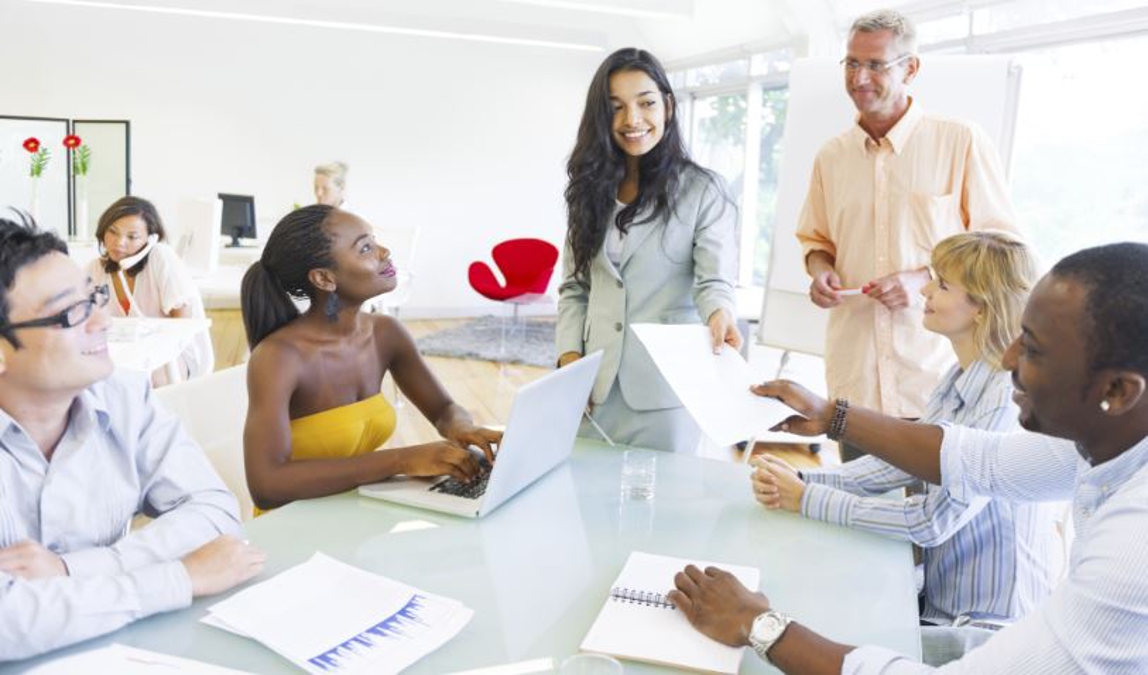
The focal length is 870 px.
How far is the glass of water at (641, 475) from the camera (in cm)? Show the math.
Endpoints: (638, 450), (638, 501)
Actual size ≈ 10.4 cm
Apparent size = 501 - 450 = 51 px
Depth = focal length * actual size / apparent size = 870 * 10.4 / 51 = 177.4 cm
